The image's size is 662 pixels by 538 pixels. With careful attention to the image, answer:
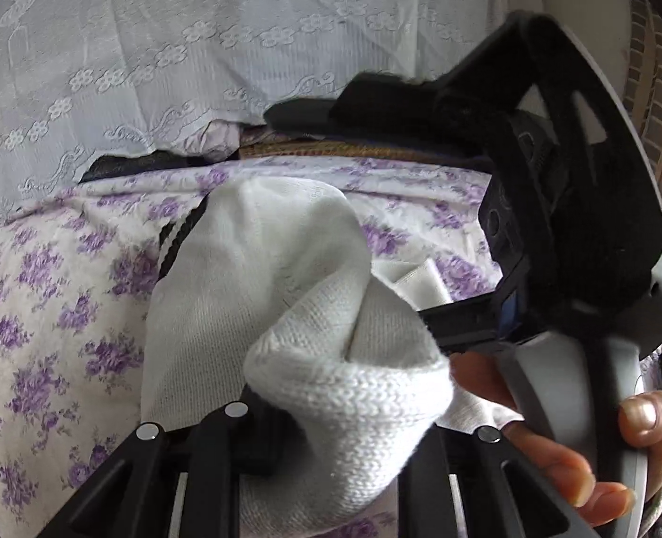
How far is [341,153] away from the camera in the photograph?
472 millimetres

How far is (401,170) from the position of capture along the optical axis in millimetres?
381

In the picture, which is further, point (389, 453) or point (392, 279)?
point (392, 279)

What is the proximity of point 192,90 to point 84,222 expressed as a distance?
25.7cm

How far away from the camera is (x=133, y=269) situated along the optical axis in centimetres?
24.0

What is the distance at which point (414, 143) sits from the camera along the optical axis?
64mm

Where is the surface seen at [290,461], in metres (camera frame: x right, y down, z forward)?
(-0.011, 0.055, 0.069)

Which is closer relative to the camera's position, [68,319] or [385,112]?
[385,112]

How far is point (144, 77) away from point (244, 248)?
41.8cm

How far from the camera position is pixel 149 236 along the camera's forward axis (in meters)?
0.26

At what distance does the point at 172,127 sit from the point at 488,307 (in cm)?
49.0

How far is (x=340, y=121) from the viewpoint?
65 mm

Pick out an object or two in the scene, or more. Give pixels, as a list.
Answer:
- lace cover [141, 68]
- floral bedsheet [37, 296]

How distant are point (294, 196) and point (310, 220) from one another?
0.086 ft

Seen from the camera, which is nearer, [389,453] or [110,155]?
[389,453]

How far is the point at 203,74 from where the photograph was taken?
34.6 centimetres

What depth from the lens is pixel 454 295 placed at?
0.26 m

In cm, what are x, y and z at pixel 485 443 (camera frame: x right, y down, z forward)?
(4.3, 4.7, 6.1)
